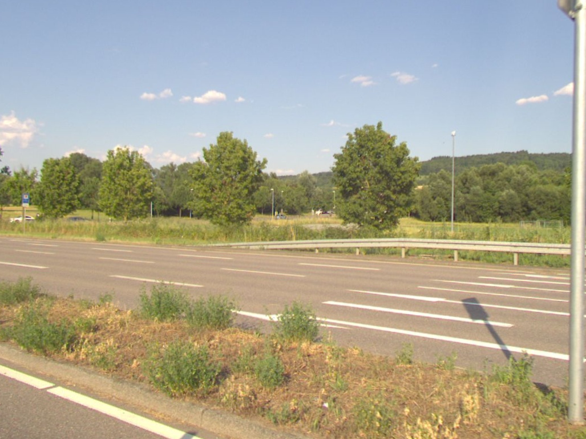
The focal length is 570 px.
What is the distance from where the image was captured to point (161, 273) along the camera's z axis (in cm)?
1442

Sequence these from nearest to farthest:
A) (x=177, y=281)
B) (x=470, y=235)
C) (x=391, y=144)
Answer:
1. (x=177, y=281)
2. (x=470, y=235)
3. (x=391, y=144)

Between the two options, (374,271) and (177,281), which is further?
(374,271)

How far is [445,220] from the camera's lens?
24231 mm

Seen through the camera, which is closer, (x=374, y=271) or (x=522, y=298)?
(x=522, y=298)

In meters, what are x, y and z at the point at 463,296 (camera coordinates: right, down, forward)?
(3.22, 1.42, 10.87)

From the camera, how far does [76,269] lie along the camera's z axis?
15.3 metres

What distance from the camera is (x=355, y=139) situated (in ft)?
125

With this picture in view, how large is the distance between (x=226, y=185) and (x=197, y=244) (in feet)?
48.1

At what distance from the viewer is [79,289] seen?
1081cm

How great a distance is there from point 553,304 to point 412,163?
27.7 meters

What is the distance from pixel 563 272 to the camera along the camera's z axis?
16775 mm

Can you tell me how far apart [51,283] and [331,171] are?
91.2ft

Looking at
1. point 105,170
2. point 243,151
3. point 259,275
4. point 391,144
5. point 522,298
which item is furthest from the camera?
point 105,170

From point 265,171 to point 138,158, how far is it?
678 inches

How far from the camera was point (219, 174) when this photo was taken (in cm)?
4611

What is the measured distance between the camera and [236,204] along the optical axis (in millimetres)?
46657

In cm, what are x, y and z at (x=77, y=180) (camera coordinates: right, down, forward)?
(-2586, -458, 6791)

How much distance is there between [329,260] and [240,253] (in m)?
4.58

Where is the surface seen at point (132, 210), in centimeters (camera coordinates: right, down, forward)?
(-1647, -87, 5803)

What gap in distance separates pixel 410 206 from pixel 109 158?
107 feet

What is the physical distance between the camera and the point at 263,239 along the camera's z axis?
30.4 metres

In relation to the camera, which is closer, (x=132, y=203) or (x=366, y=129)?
(x=366, y=129)
